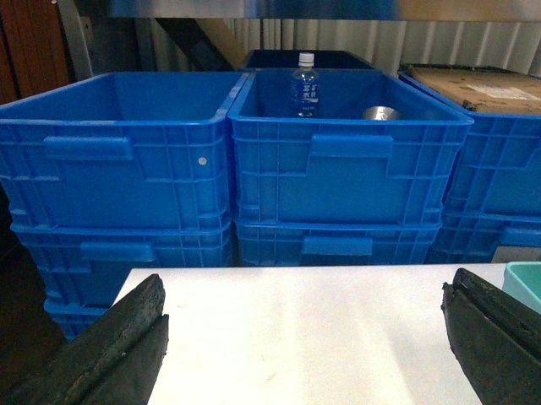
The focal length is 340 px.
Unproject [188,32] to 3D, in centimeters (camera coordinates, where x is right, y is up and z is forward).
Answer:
(-28.6, 59.7, 112.8)

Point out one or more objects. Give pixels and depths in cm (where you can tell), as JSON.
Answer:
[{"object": "white table", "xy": [304, 337], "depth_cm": 39.5}, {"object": "shelf", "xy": [253, 8]}]

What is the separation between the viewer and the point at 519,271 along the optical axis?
1.166 feet

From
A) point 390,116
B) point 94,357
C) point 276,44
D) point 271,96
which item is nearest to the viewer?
point 94,357

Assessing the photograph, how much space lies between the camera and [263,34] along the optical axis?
1702 millimetres

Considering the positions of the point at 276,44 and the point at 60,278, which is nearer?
the point at 60,278

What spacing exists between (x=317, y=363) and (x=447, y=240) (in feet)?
1.10

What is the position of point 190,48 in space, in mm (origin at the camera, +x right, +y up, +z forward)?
(-288, 557, 1156)

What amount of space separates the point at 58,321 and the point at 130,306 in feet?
2.04

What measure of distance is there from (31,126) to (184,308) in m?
0.29

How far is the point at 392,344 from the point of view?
15.15 inches

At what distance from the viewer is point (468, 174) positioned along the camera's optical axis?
510 mm

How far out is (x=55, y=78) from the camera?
2.604ft

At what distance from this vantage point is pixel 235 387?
34.0 cm

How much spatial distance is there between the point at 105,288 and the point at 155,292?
1.705ft

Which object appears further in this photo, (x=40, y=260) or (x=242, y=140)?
(x=40, y=260)

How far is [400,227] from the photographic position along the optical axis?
19.70 inches

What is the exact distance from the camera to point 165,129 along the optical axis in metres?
0.40
